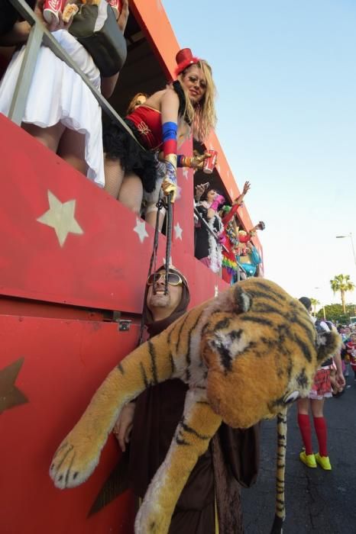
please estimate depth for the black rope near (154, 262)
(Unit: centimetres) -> 164.3 cm, roughly.
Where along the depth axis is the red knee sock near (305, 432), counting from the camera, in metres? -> Looks like 2.886 m.
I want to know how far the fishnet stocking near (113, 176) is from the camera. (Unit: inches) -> It's about 73.4 in away.
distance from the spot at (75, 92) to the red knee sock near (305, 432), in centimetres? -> Best guess: 303.6 cm.
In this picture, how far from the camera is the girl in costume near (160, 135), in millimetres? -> Close to 2071 mm.
